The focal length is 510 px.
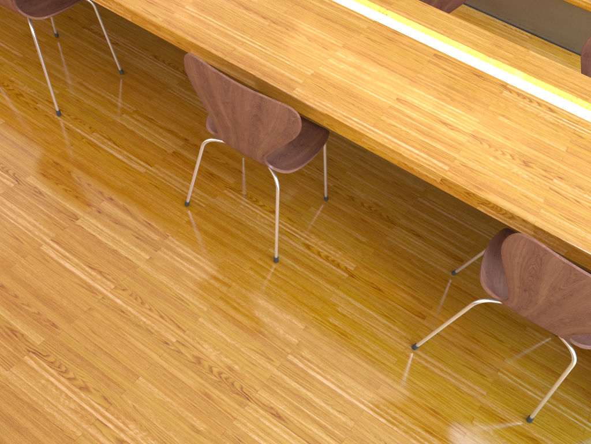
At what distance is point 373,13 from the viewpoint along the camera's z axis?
183cm

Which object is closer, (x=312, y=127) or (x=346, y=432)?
(x=346, y=432)

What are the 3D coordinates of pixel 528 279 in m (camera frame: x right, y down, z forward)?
(0.57, 0.14, 1.25)

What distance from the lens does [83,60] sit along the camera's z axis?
2.35m

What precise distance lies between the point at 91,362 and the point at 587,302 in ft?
4.48

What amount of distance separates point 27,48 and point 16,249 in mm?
1109

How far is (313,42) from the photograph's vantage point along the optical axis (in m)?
1.64

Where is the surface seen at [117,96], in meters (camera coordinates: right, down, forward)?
(-0.78, -0.55, 2.24)

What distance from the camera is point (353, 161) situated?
2.20 m

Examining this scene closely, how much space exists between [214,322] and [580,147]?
1.24 meters

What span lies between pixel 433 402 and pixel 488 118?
89cm

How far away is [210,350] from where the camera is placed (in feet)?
5.32

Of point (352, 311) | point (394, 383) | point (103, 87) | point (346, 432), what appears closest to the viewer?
point (346, 432)

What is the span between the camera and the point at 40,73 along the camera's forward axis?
226 cm

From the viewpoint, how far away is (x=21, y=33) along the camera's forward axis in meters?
2.40

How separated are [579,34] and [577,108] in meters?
2.22

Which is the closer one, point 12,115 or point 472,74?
point 472,74

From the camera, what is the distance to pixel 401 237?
1.99 m

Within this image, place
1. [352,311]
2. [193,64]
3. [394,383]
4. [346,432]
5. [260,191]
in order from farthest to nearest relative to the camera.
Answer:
[260,191]
[352,311]
[394,383]
[346,432]
[193,64]

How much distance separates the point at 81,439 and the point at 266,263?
787 millimetres

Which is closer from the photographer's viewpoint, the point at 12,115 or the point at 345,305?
the point at 345,305

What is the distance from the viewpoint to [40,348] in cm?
156

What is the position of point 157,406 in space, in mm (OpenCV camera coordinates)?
(-404, 541, 1501)
